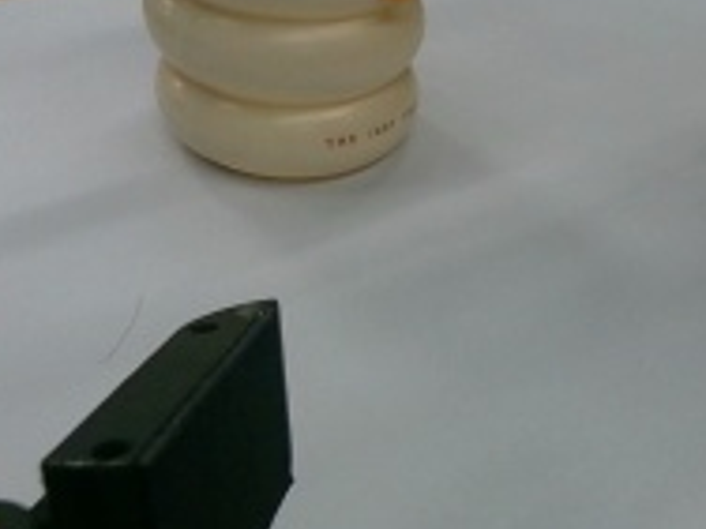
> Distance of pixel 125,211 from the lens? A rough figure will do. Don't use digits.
Three hundred eight millimetres
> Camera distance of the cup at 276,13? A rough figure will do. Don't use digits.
Two hundred seventy-eight millimetres
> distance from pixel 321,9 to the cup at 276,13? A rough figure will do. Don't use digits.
Fifteen millimetres
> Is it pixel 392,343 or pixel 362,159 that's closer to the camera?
Pixel 392,343
